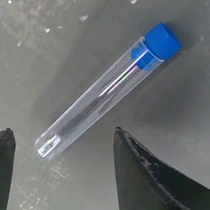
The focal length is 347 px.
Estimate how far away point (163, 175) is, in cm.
9.4
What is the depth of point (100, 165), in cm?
17.3
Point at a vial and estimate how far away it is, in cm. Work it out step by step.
Location: (108, 92)
Endpoints: (94, 81), (115, 104)
Size in the image = √((115 − 94)² + (104 − 81)²) = 31 px
Actual size ≈ 1.4 cm
Depth = focal length × actual size ÷ size in the image = 347 × 1.4 ÷ 31 = 15.7 cm
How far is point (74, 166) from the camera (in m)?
0.18
